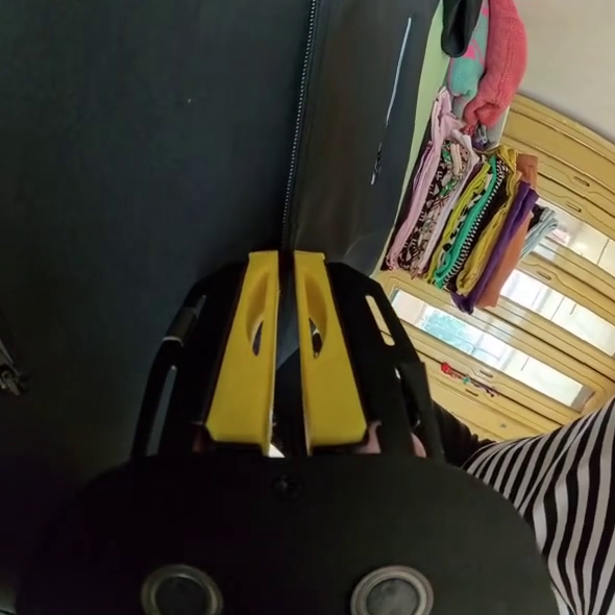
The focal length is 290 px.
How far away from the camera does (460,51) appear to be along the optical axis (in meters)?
0.331

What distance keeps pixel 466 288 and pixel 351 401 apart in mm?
596

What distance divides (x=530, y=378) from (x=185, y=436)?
1.660 metres

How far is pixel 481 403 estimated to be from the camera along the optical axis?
4.452 feet

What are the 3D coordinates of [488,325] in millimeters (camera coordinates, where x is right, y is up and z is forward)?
(852, -109, 1244)

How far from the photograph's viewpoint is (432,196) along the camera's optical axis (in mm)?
536

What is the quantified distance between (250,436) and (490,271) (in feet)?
2.098

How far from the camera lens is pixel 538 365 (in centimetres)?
118.1

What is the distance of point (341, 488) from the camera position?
52 millimetres

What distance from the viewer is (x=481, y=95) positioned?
0.431 metres

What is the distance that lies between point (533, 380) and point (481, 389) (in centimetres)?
27.8

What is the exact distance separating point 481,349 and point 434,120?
1.176 meters

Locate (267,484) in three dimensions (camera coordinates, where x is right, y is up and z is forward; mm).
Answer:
(-7, -35, 52)

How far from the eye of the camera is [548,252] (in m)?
1.012

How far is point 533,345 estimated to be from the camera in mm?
1167

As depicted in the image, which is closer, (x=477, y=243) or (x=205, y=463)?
(x=205, y=463)

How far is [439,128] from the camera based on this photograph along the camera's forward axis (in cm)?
46.4

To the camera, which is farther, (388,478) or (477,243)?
(477,243)

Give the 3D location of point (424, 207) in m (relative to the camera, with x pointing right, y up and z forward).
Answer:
(0.243, 0.197, 0.549)

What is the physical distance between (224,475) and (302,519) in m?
0.017

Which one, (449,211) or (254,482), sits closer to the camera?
(254,482)
